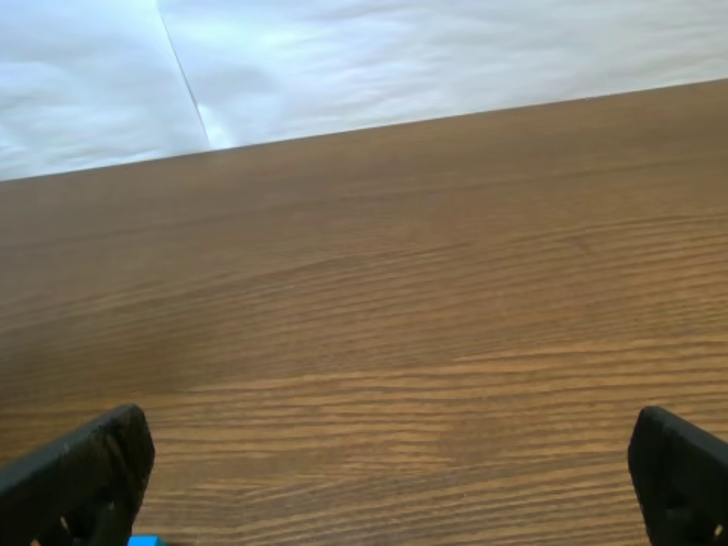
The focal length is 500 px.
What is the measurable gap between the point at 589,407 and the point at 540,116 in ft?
1.335

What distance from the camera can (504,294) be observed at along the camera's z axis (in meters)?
0.354

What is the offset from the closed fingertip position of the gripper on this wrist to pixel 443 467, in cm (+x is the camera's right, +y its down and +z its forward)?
(3.7, 7.1, 16.0)

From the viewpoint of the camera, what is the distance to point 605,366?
0.955ft

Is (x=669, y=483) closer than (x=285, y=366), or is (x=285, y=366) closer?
(x=669, y=483)

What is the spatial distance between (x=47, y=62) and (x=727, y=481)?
2.336ft

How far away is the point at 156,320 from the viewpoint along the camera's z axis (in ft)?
1.300

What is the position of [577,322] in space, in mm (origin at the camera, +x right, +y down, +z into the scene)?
(142, 33, 322)

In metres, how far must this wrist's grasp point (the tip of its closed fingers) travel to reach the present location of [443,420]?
0.194

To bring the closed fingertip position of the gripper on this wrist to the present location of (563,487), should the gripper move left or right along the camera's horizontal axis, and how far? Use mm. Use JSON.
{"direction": "right", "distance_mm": 94}

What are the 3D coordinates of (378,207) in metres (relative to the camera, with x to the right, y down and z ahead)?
(0.015, -0.063, 0.474)

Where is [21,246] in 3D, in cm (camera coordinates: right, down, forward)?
(-35.2, -2.7, 52.8)

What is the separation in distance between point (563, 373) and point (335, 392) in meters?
0.139

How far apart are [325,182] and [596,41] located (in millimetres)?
348

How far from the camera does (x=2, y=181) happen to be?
68.1cm

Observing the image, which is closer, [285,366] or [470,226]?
[285,366]

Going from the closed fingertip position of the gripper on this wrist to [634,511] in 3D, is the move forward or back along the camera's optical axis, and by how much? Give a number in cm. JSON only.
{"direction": "forward", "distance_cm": 12.5}

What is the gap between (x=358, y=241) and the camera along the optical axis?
0.435m

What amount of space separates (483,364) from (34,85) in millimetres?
612

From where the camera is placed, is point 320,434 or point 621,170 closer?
point 320,434

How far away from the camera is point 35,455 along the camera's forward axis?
80 millimetres

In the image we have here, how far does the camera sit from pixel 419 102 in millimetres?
601

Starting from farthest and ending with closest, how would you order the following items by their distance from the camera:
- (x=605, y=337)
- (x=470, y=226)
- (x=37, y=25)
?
(x=37, y=25), (x=470, y=226), (x=605, y=337)

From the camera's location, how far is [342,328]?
355mm

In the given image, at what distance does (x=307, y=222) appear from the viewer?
0.475 m

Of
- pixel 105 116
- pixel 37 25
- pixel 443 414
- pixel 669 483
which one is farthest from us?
pixel 105 116

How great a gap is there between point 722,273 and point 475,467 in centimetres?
23.1
